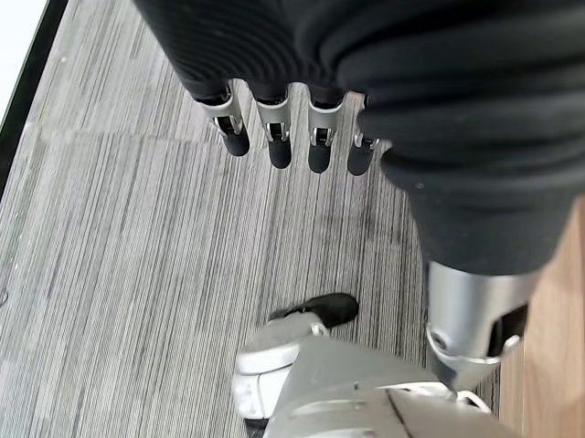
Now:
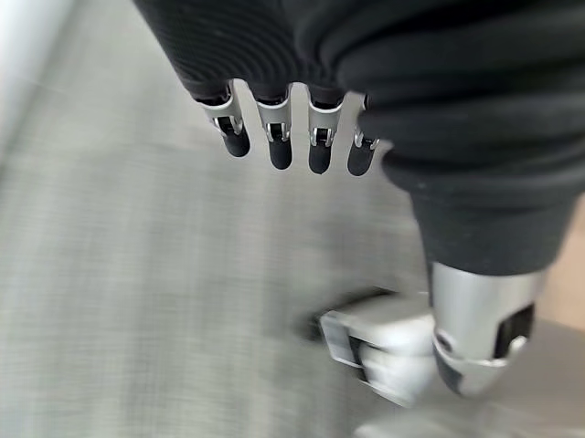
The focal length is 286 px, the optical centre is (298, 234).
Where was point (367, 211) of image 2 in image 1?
[355, 219]
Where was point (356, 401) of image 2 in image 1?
hidden
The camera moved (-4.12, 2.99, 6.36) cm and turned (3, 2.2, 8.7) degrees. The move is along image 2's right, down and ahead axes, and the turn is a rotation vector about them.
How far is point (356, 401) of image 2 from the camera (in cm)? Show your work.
In image 1: hidden, so can't triangulate
Estimated depth ≈ 48.8 cm
